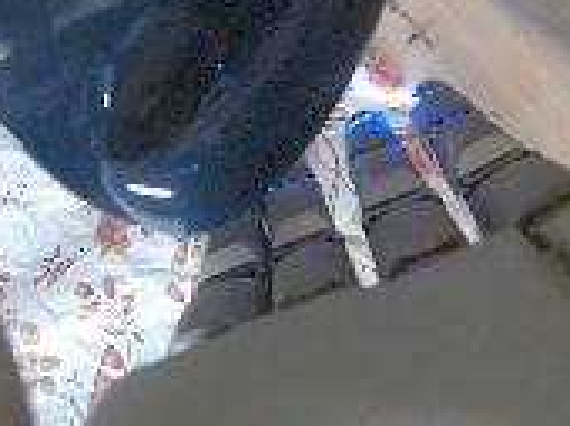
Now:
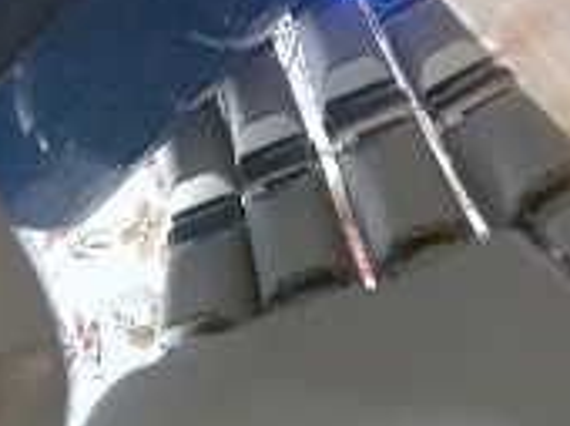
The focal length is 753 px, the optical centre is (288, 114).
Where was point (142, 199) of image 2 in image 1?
hidden
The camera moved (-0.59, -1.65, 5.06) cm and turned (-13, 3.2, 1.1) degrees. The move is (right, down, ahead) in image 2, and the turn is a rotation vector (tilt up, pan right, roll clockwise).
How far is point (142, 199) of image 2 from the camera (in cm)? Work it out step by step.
In image 1: hidden, so can't triangulate
Estimated depth ≈ 64.8 cm
